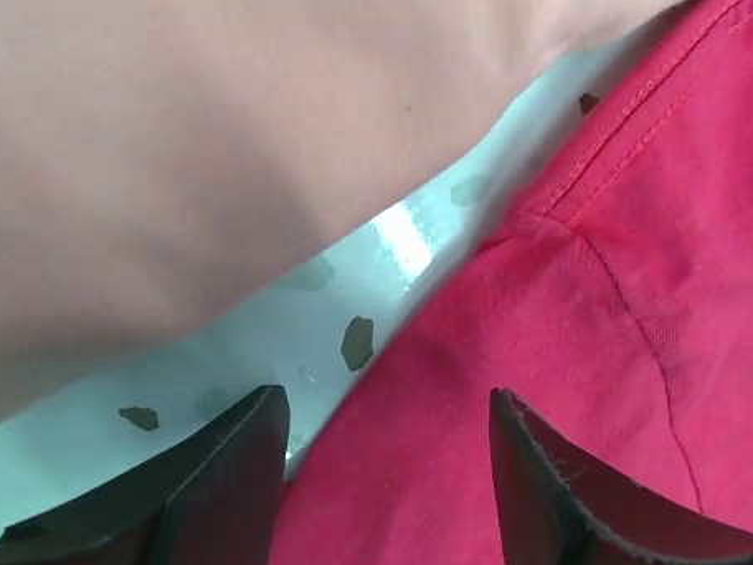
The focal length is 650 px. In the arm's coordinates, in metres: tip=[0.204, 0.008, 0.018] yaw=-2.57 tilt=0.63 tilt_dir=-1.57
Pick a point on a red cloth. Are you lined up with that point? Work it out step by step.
Red cloth: at (705, 296)
Spot straight below the gripper: (370, 379)
Offset right in the picture ~ 0.095 m
Offset up in the picture ~ 0.013 m
Picture right, in the arm's axes = (cos(yaw), sin(yaw)) = (cos(-2.57), sin(-2.57)) = (-0.841, -0.541)
Picture up, in the arm's axes = (-sin(yaw), cos(yaw)) = (0.541, -0.841)
Move = offset right * picture right + offset up * picture up = 0.095 * (-0.841, -0.541) + 0.013 * (0.541, -0.841) = (-0.073, -0.062) m
New position = tip + move = (0.204, 0.008) + (-0.073, -0.062) = (0.131, -0.054) m
Distance to move = sqrt((-0.073)**2 + (-0.062)**2) = 0.096 m
Lined up (within 0.02 m)? 0.096 >= 0.02, so no
